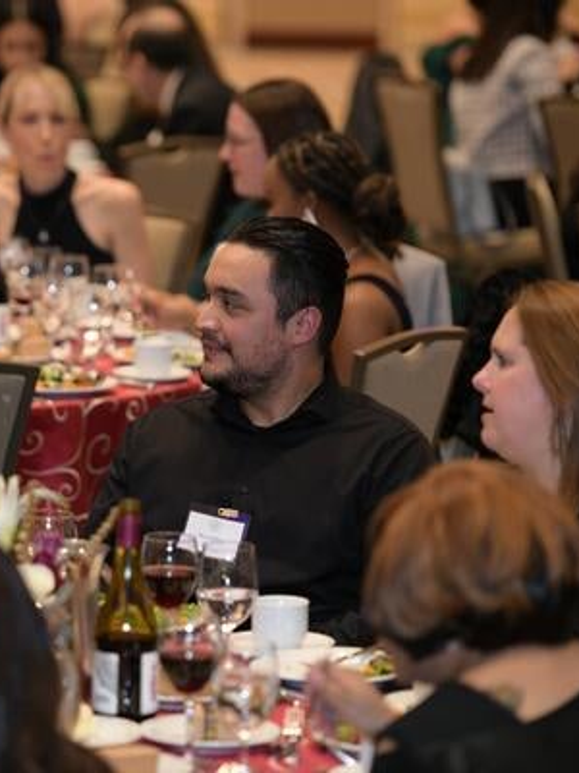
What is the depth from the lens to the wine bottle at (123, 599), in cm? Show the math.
Edge pixels: (126, 499), (126, 718)
Real span across the view ≈ 30.6 cm
Span in the image = 718 - 499 = 219 px
Focal length ≈ 2960 px
Distance = focal length × real span / span in the image = 2960 × 30.6 / 219 = 413.6 cm
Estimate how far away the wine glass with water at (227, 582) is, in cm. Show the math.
Edge pixels: (240, 544), (240, 626)
Real span across the view ≈ 12.6 cm
Span in the image = 626 - 544 = 82 px
Distance = focal length × real span / span in the image = 2960 × 12.6 / 82 = 454.8 cm
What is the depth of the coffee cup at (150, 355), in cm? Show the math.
Edge pixels: (153, 336), (153, 378)
Real span across the view ≈ 11.1 cm
Span in the image = 378 - 336 = 42 px
Distance = focal length × real span / span in the image = 2960 × 11.1 / 42 = 782.3 cm
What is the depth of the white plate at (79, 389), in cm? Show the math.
Edge pixels: (35, 391), (113, 388)
Real span across the view ≈ 19.7 cm
Span in the image = √((113 - 35)² + (391 - 388)²) = 78 px
Distance = focal length × real span / span in the image = 2960 × 19.7 / 78 = 747.6 cm
